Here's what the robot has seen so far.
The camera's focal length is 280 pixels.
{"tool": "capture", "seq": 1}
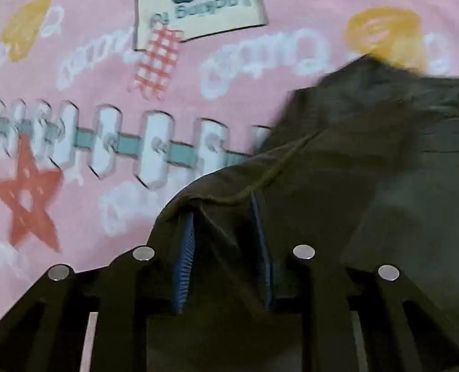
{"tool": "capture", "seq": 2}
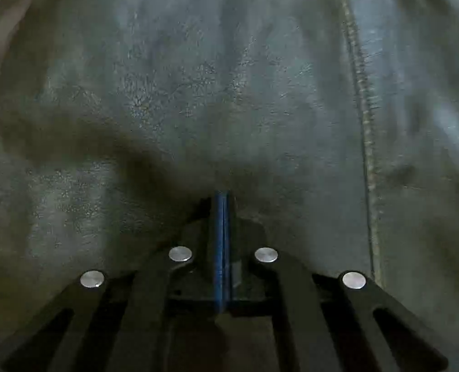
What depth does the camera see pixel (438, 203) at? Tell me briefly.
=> Its depth is about 13.3 centimeters.
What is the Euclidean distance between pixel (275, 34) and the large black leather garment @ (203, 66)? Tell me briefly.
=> I'd say 4.4 centimeters.
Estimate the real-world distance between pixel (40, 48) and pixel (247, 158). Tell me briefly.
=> Best guess: 12.2 centimeters.
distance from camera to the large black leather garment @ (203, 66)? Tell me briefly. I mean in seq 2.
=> About 12.3 centimeters.
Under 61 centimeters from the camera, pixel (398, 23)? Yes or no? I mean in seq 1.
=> yes
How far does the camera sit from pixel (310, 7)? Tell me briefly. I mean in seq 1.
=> The depth is 29.6 centimeters.
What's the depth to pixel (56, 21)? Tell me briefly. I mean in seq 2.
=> It's roughly 11.2 centimeters from the lens.
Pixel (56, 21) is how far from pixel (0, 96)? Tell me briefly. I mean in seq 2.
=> Around 5.2 centimeters.
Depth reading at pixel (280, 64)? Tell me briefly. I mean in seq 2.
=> Estimated at 13.1 centimeters.
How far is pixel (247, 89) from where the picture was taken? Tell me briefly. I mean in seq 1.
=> 30.4 centimeters from the camera.
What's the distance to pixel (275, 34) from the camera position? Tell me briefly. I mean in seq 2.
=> Roughly 13.1 centimeters from the viewpoint.
